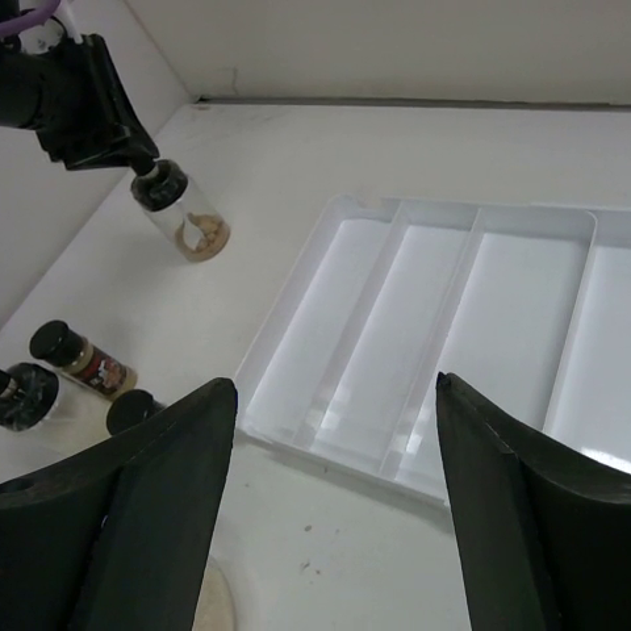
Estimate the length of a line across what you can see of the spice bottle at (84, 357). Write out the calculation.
True span ~ 3.5 cm
Edge pixels: (73, 378), (92, 345)
Span in the image = sqrt((92 - 73)**2 + (378 - 345)**2) = 38 px
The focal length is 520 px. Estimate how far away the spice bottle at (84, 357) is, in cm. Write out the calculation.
Depth = focal length * true span / span in the image = 520 * 3.5 / 38 = 47.9 cm
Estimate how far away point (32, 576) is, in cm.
5.8
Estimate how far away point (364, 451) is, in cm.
42.2
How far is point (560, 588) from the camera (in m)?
0.062
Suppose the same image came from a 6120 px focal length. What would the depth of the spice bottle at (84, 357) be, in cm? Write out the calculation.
Depth = focal length * true span / span in the image = 6120 * 3.5 / 38 = 563.7 cm
